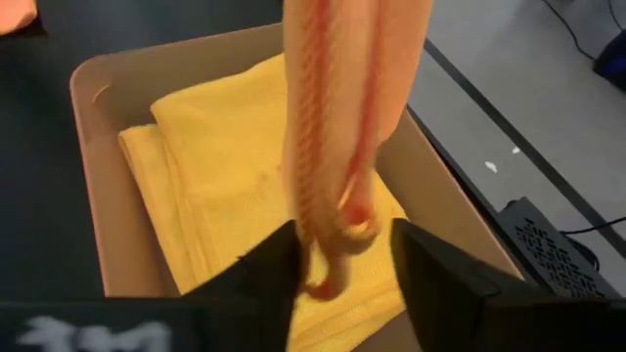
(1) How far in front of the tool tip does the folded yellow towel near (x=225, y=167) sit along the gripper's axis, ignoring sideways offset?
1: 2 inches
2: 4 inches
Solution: 2: 4 inches
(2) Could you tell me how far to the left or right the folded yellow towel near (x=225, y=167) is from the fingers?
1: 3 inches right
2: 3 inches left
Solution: 2: 3 inches left
